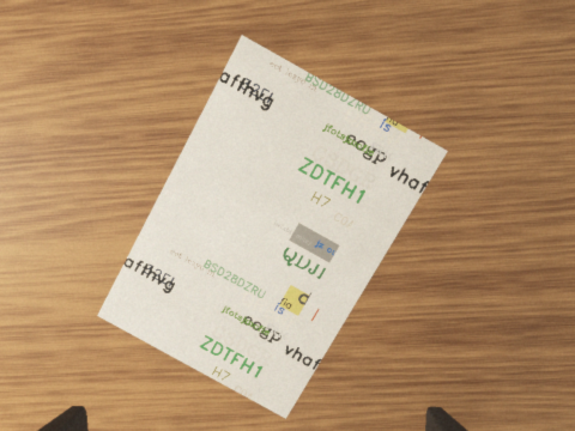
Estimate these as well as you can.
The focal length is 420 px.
What is the true 3D distance from point 59,365 to point 386,140 in cm? Just the number. 38.4
distance from camera to point 59,365 in cm? Just the number. 41.1
Tell me the distance between the camera and point 273,269. Report lengths in cm. Just the number. 39.4
